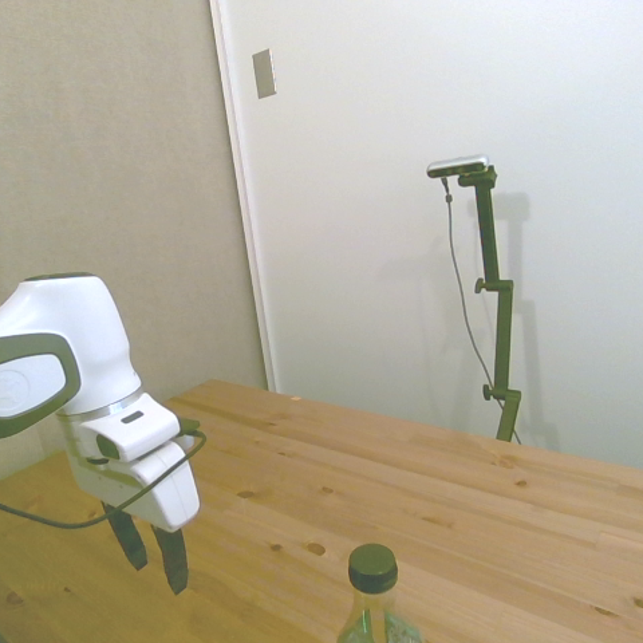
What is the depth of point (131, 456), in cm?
47.1
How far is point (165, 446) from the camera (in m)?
0.499
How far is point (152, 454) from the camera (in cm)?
48.8
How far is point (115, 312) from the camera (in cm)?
51.6
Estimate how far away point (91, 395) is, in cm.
49.6
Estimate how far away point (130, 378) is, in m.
0.525
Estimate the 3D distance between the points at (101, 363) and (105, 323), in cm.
3.9
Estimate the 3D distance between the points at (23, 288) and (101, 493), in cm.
24.3
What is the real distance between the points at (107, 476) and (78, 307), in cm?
18.8
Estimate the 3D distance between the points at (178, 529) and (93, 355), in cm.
20.1
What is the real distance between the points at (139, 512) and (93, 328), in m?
0.190
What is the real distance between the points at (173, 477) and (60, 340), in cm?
16.2
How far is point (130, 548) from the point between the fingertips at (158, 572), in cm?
4.6
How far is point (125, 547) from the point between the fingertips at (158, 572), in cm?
5.0
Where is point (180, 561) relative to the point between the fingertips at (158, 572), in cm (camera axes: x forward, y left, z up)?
-4.1, -3.3, 3.1
